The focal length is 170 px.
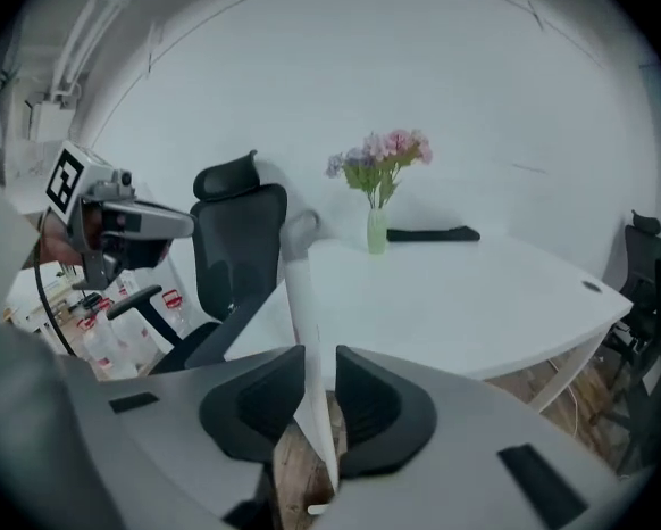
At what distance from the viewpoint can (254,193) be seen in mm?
548

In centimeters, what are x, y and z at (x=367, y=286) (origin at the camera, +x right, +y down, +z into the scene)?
(7.0, 4.0, 31.9)

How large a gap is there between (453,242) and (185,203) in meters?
1.181

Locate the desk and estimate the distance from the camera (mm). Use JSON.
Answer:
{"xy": [470, 297], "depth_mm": 244}

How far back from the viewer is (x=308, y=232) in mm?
682

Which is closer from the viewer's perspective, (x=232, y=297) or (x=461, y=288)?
(x=461, y=288)

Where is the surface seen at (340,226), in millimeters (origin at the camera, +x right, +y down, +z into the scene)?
(38, -148, 660)

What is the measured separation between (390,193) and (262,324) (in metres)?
0.393

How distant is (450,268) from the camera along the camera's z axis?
346mm

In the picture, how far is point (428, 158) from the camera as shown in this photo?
31.3 cm

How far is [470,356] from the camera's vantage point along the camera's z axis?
0.150 metres

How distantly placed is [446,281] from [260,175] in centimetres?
70.9

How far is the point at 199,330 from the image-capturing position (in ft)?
2.019

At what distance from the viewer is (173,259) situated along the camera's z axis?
83.2 cm

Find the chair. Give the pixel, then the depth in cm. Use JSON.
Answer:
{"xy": [237, 241], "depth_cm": 58.3}

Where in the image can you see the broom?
(298, 280)

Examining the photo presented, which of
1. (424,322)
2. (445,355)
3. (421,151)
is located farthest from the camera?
(421,151)

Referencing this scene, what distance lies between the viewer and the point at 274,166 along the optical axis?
1.950 ft

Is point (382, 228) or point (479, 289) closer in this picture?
point (479, 289)

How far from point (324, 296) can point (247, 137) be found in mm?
693
